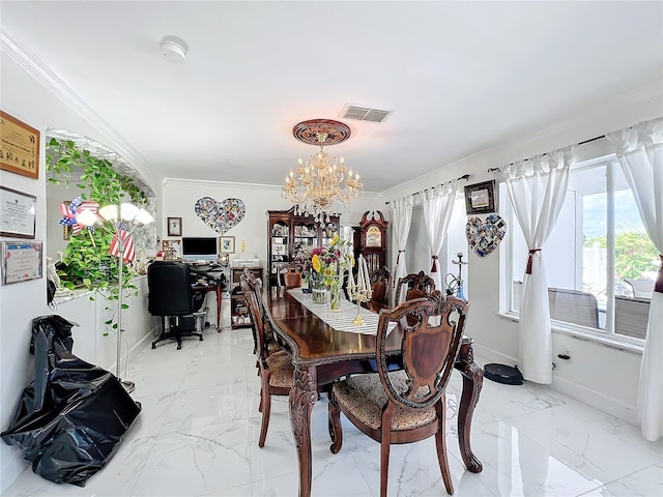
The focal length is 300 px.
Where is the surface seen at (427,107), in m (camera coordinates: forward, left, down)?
(2.28, -0.74, -1.09)

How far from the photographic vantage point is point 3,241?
1572mm

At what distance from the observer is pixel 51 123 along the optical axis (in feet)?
6.42

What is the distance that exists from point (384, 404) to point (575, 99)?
2.54 meters

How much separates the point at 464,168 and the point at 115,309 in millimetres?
4218

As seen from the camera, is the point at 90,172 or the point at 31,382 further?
the point at 90,172

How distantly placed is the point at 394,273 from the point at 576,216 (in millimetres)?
2835

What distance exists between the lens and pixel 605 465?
5.68 feet

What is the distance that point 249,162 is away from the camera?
3.75 meters

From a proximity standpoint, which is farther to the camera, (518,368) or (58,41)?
(518,368)

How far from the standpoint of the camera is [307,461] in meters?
1.41

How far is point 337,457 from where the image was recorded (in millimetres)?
1808

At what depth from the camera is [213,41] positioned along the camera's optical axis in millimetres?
1578

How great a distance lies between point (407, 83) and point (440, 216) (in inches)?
94.5

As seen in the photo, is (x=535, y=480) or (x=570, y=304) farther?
(x=570, y=304)

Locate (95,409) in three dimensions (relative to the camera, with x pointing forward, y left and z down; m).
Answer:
(1.83, 1.45, 0.99)

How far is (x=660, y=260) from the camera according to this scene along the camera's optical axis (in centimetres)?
201

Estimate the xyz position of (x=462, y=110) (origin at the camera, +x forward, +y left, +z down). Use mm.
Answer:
(2340, -1035, -1092)

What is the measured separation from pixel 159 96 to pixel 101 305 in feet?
6.46

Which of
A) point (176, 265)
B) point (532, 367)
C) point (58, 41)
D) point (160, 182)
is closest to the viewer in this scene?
point (58, 41)

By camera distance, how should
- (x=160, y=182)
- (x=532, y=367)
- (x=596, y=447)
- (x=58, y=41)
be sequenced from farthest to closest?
(x=160, y=182)
(x=532, y=367)
(x=596, y=447)
(x=58, y=41)

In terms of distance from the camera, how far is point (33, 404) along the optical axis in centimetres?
169

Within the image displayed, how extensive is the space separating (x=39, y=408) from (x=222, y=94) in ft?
7.33
